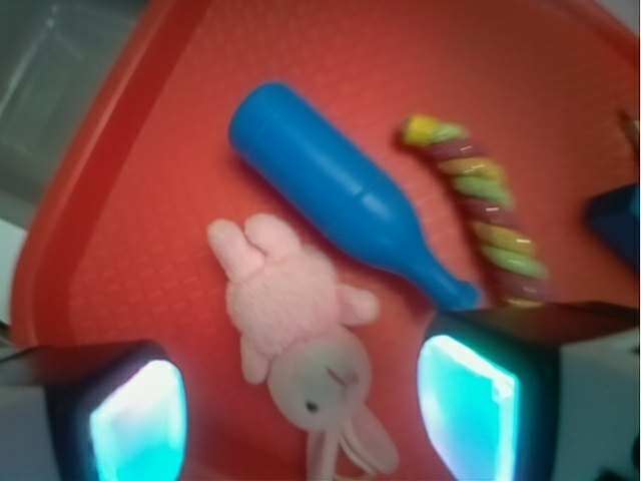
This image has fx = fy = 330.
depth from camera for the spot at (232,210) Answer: 13.9 cm
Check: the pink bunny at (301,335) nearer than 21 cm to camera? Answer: yes
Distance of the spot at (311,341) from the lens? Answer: 10.3 cm
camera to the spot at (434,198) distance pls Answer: 14.2 cm
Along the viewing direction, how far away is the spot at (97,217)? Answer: 13.6 cm
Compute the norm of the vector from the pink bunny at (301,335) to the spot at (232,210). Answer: 6.3 cm
